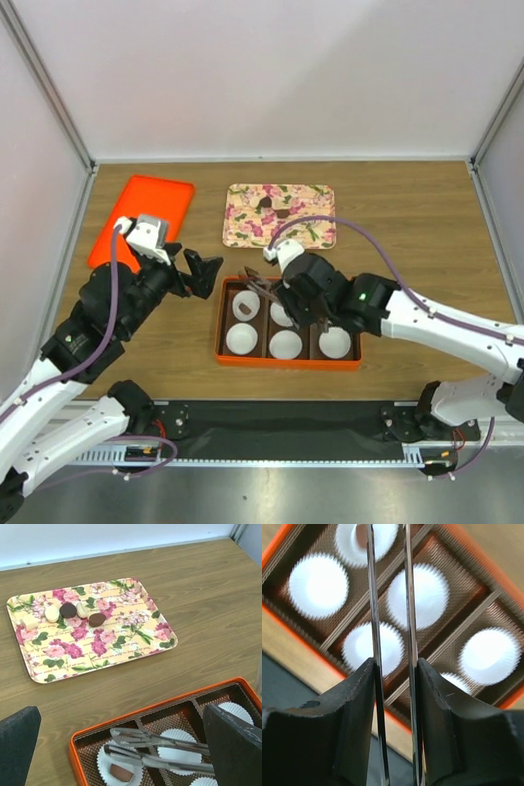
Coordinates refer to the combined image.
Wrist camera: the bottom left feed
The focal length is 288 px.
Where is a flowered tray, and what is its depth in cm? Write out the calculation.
Pixel: (128, 644)
Edge pixels: (18, 643), (156, 605)
Size in pixels = √((156 - 18)² + (643 - 605)²) = 143 px
Real size ≈ 29.7 cm
Distance from the camera = focal length · real size / size in pixels = 288 · 29.7 / 143 = 59.8 cm
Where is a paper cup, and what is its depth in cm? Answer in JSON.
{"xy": [133, 785], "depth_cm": 39.8}
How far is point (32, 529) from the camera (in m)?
0.60
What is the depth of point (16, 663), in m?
0.49
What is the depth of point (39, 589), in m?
0.60
